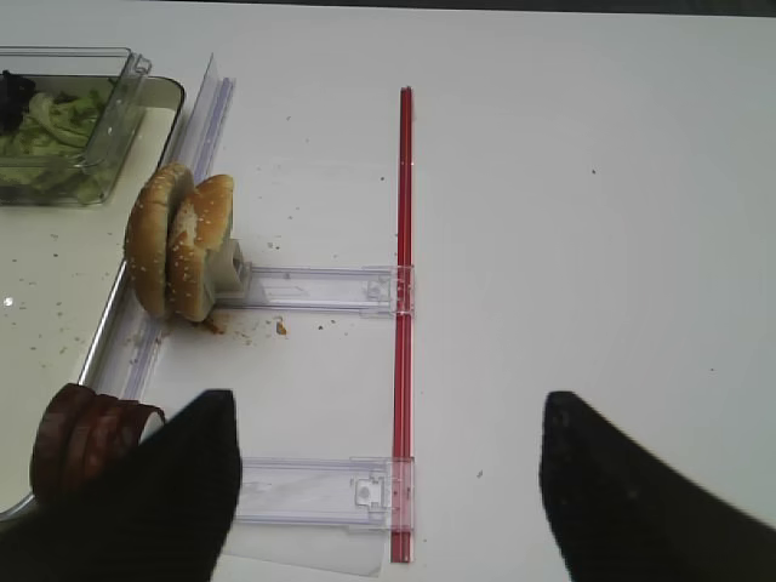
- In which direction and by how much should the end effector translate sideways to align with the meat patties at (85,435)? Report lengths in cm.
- I'd say 14.2 cm left.
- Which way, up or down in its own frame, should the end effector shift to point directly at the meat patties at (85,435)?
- It's down.
